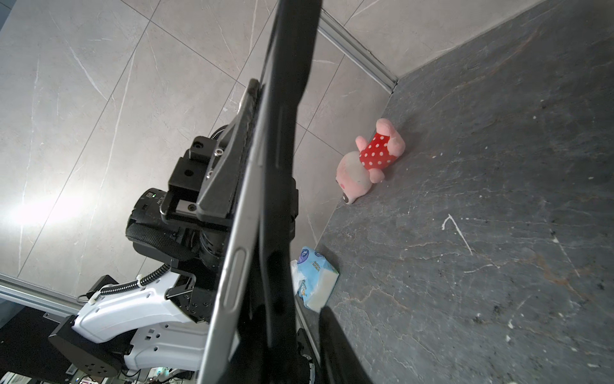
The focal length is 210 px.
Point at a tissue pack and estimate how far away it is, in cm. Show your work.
Pixel: (314, 280)
Opposite edges: (299, 296), (324, 257)
Size in the image = √((324 − 299)² + (296 − 257)²) = 46 px
Real size ≈ 10.5 cm
Depth = focal length × real size ÷ size in the image = 210 × 10.5 ÷ 46 = 47.9 cm
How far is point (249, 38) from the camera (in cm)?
62.4
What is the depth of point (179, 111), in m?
0.602
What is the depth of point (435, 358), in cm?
26.4
